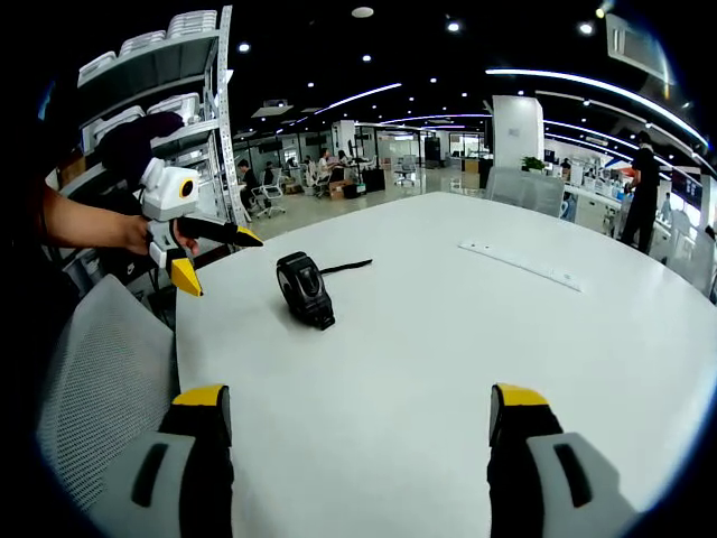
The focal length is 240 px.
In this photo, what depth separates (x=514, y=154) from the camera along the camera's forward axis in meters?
3.984

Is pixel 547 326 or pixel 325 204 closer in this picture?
pixel 547 326

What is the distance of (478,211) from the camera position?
75.6 cm

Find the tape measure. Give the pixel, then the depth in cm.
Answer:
[305,287], 29.3 cm

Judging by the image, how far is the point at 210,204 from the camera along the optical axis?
1027 mm

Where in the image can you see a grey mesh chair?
(91,381)

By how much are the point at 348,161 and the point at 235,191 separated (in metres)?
4.887

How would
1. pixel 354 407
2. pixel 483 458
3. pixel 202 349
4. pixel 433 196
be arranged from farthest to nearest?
pixel 433 196, pixel 202 349, pixel 354 407, pixel 483 458

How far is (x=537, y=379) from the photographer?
190 mm

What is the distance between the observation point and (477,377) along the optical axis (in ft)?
0.701

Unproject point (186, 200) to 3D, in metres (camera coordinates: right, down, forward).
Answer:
(-0.232, -0.101, 0.236)

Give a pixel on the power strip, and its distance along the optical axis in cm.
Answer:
[520, 263], 40.9 cm

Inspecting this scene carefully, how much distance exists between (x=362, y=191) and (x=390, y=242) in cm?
474.1

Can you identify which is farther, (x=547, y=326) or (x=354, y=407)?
(x=547, y=326)

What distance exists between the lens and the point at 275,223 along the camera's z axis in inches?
145.96

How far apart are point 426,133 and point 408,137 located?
1.671 ft

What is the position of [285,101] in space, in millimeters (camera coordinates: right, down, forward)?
(-1799, -4059, 4159)

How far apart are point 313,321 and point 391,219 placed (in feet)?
1.597

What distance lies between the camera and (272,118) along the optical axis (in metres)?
4.844

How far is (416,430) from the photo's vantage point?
174 millimetres
